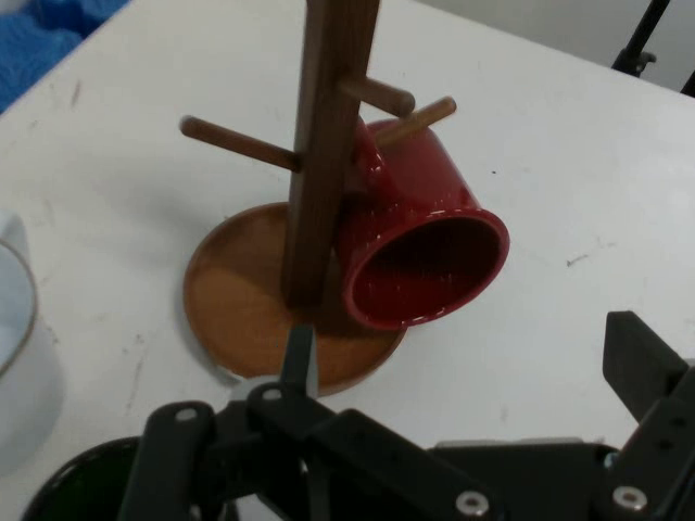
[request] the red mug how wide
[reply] Approximately 9.6cm.
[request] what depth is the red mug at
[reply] Its depth is about 42.4cm.
